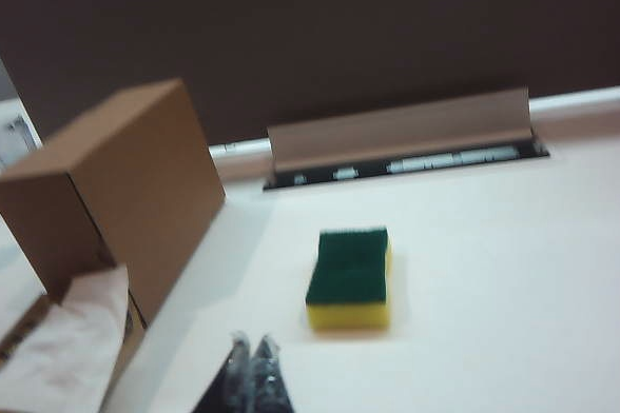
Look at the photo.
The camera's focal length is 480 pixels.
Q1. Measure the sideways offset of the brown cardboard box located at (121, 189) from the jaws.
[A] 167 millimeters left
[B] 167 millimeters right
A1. [A]

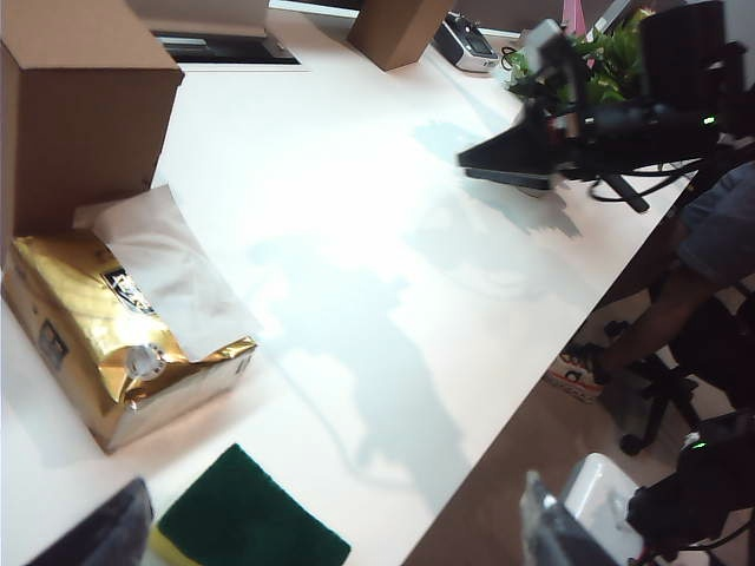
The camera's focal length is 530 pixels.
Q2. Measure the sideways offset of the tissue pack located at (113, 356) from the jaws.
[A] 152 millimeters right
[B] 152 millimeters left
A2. [B]

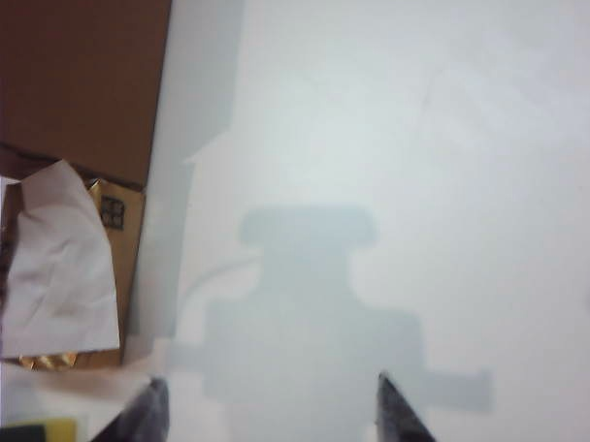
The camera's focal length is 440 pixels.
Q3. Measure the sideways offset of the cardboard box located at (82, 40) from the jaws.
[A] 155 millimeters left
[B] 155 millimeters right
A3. [A]

